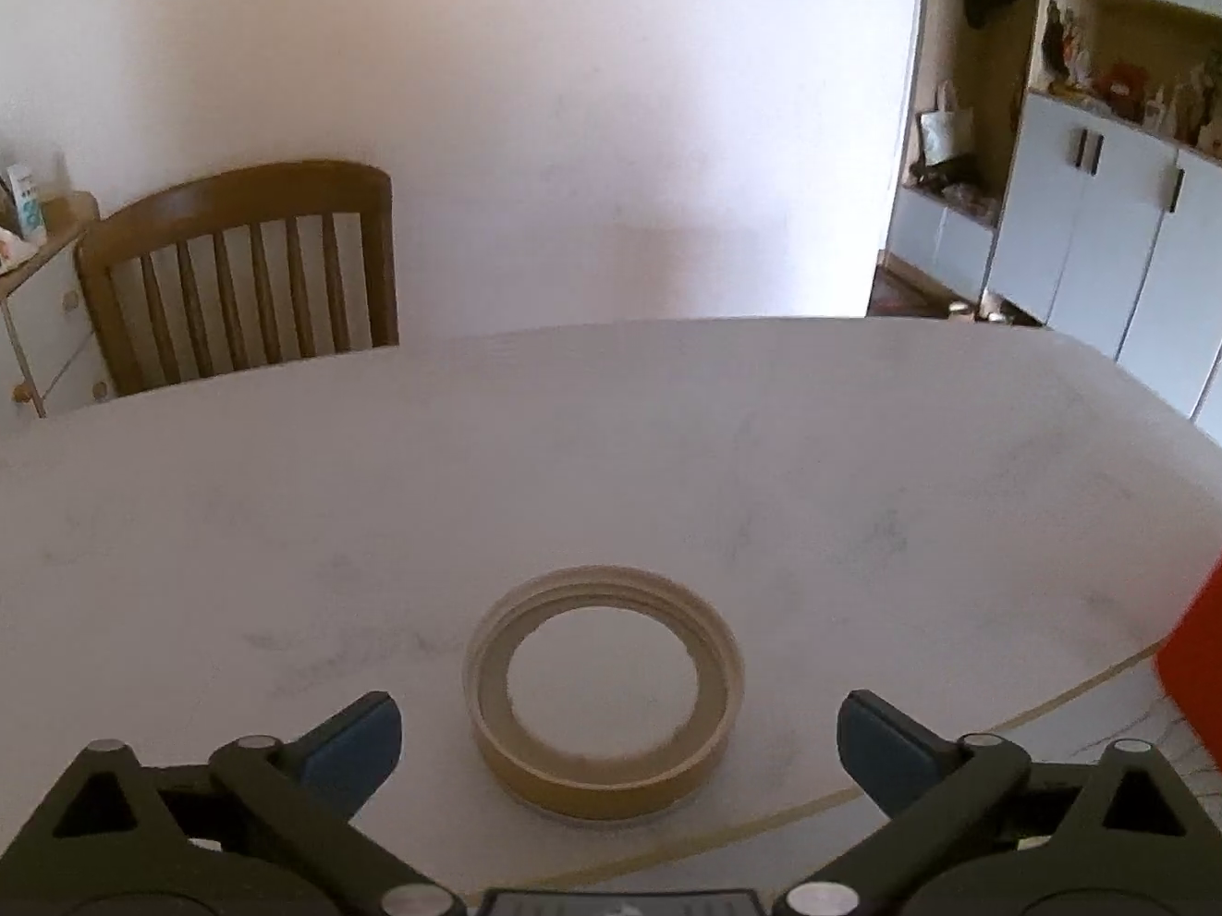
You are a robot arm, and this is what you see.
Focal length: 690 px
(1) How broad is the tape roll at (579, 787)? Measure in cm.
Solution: 7.3 centimeters.
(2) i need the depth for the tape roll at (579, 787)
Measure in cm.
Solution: 16.1 centimeters.
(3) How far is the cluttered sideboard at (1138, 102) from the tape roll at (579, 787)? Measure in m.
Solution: 2.667 meters.
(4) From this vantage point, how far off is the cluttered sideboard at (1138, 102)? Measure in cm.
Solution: 148.1 centimeters.
